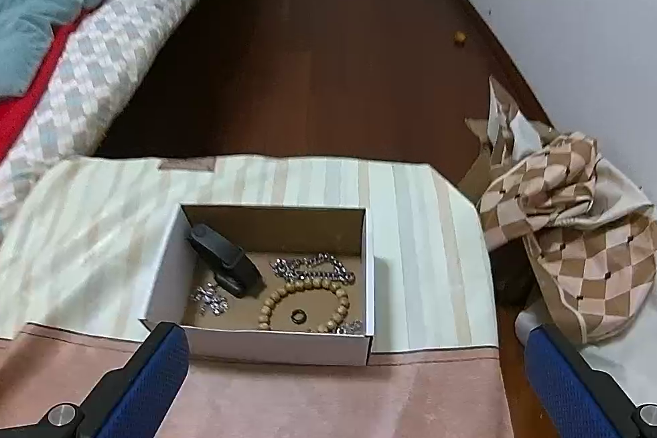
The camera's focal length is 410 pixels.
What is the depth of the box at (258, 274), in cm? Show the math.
Actual size ≈ 13.5 cm
Opposite edges: (256, 362), (260, 206)
Size in pixels = √((260 - 256)² + (362 - 206)²) = 156 px
Depth = focal length × actual size / size in pixels = 410 × 13.5 / 156 = 35.5 cm
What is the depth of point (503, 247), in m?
0.723
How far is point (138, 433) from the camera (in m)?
0.074
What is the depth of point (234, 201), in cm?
44.4
